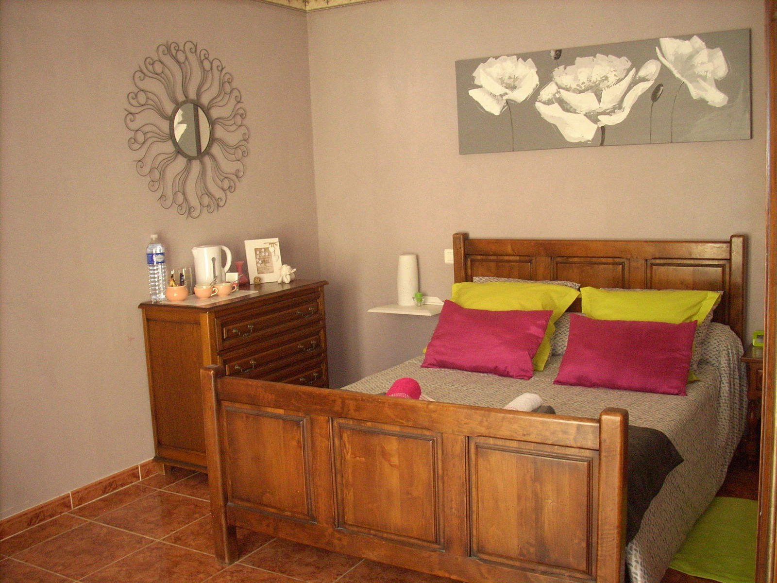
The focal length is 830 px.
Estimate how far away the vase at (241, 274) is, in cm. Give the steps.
Endpoints: (238, 261), (244, 285)
Physical span: about 14.0 cm
Span in pixels = sqrt((244 - 238)^2 + (285 - 261)^2) = 25 px
Distance = focal length * physical span / span in pixels = 830 * 14.0 / 25 = 464.8 cm
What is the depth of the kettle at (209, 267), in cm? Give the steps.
Endpoints: (193, 261), (231, 261)
Physical span: about 19.3 cm
Span in pixels = 231 - 193 = 38 px
Distance = focal length * physical span / span in pixels = 830 * 19.3 / 38 = 421.6 cm
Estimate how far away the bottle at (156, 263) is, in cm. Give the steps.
Endpoints: (153, 234), (159, 301)
Physical span: about 32.2 cm
Span in pixels = sqrt((159 - 153)^2 + (301 - 234)^2) = 67 px
Distance = focal length * physical span / span in pixels = 830 * 32.2 / 67 = 398.9 cm
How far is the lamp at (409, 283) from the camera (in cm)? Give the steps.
Endpoints: (408, 253), (408, 306)
Physical span: about 30.3 cm
Span in pixels = 306 - 253 = 53 px
Distance = focal length * physical span / span in pixels = 830 * 30.3 / 53 = 474.5 cm
